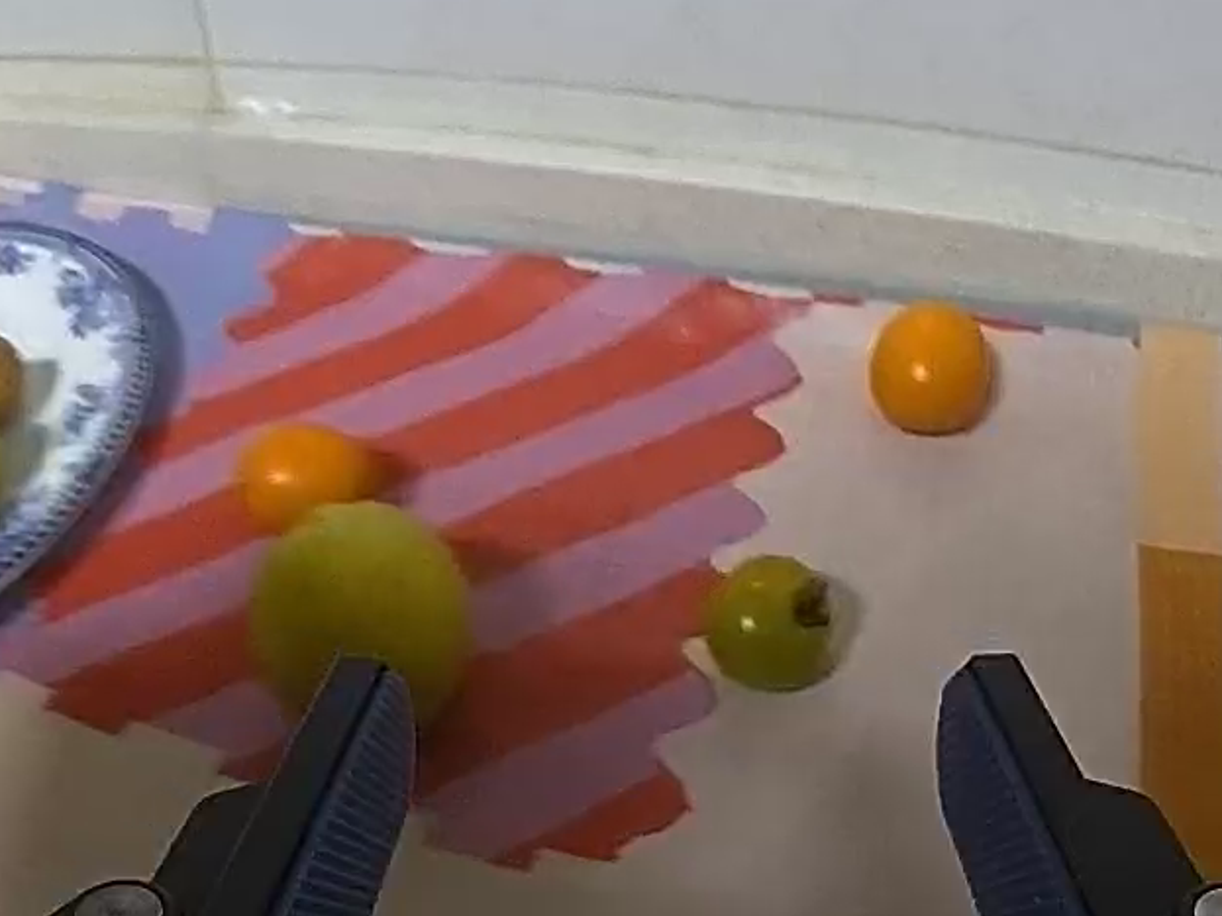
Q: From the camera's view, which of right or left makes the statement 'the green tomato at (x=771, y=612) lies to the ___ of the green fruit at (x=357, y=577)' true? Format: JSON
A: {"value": "right"}
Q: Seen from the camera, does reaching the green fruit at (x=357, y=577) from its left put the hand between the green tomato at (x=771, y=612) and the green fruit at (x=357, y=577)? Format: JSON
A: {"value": "no"}
